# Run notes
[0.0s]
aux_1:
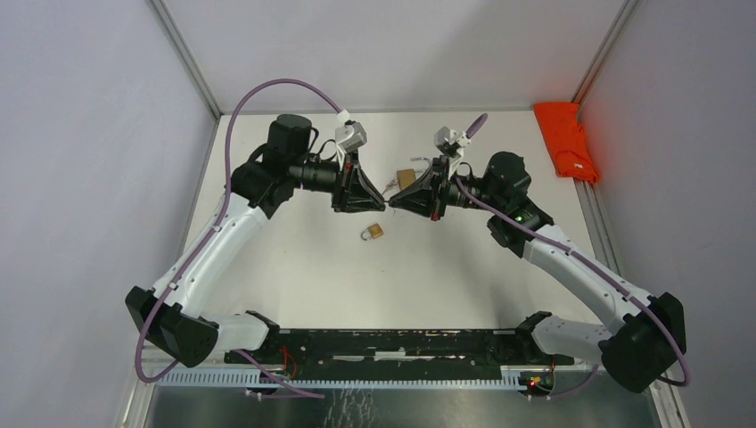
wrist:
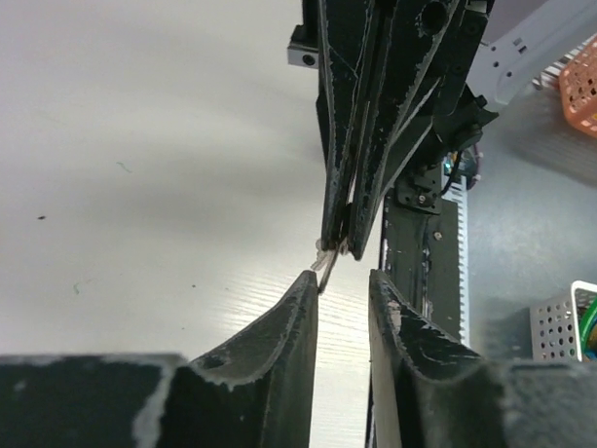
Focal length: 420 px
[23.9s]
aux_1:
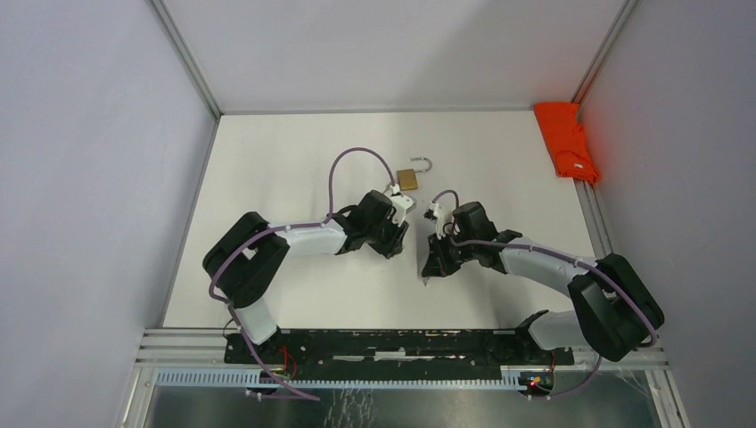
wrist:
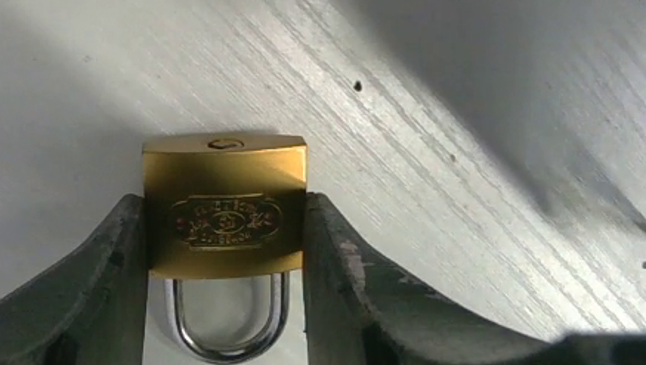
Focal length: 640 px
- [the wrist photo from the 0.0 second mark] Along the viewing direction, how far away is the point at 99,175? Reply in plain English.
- Roughly 46.6 centimeters.
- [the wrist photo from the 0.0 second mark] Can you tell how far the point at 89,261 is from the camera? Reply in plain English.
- I'd estimate 43.1 centimeters.
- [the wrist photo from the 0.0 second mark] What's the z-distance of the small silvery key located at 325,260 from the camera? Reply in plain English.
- It's 15.1 centimeters away.
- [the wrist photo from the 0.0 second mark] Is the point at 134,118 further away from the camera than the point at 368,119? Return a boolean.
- True
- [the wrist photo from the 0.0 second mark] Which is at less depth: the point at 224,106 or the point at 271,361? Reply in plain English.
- The point at 271,361, it seems.
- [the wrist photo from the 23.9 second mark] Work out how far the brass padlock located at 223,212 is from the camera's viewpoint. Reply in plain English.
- Looks like 13.4 centimeters.
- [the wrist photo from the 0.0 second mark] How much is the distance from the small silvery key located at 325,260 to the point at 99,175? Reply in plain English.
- About 38.7 centimeters, straight-line.
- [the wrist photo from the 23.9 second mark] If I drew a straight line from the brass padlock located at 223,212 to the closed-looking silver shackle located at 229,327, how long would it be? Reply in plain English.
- It comes to 4.3 centimeters.
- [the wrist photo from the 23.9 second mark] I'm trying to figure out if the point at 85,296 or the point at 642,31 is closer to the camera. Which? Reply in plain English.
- The closer one is the point at 85,296.
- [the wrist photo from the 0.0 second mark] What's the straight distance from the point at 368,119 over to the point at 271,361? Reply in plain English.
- That's roughly 8.7 centimeters.
